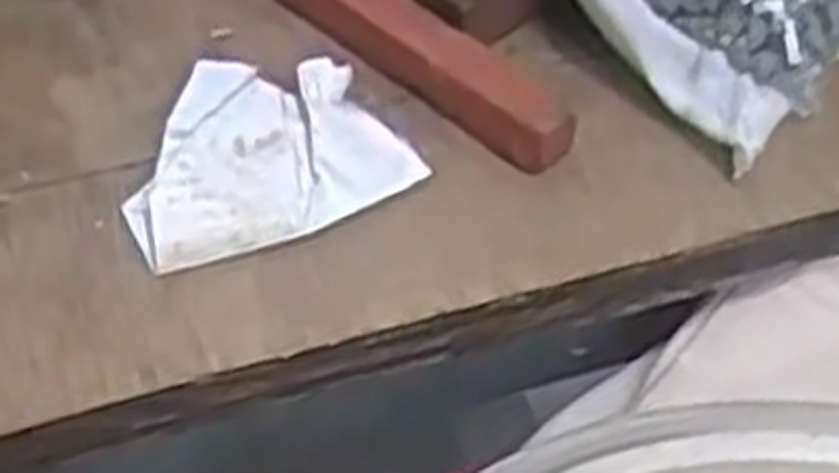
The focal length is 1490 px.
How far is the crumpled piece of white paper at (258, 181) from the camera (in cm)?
27.7
